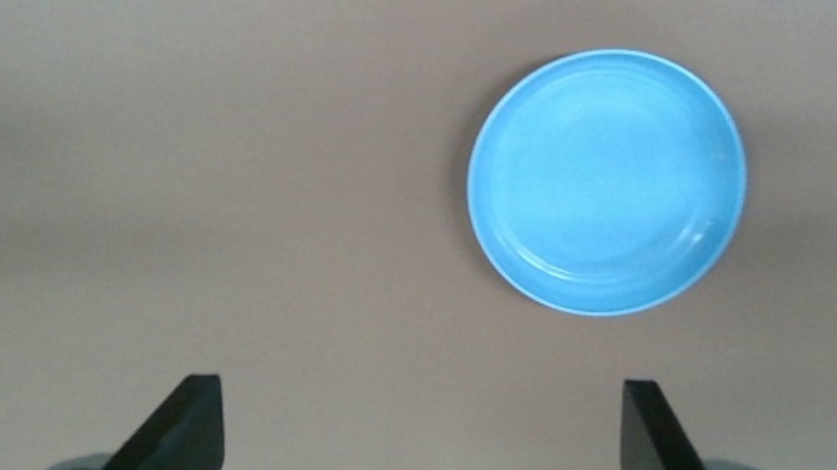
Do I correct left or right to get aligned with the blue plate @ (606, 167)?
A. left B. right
B
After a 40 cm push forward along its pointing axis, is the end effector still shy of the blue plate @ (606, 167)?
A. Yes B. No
B
